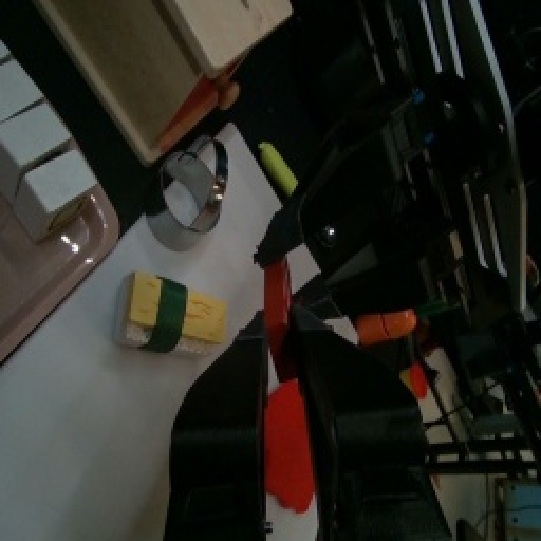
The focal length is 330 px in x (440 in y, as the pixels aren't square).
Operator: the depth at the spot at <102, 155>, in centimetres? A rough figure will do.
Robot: 25 cm
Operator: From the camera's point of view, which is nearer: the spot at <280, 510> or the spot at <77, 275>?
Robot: the spot at <77, 275>
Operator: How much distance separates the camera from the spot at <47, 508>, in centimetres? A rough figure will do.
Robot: 18 cm
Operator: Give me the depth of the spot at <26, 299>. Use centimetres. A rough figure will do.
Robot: 20 cm
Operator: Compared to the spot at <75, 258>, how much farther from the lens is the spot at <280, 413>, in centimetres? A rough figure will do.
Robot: 8 cm
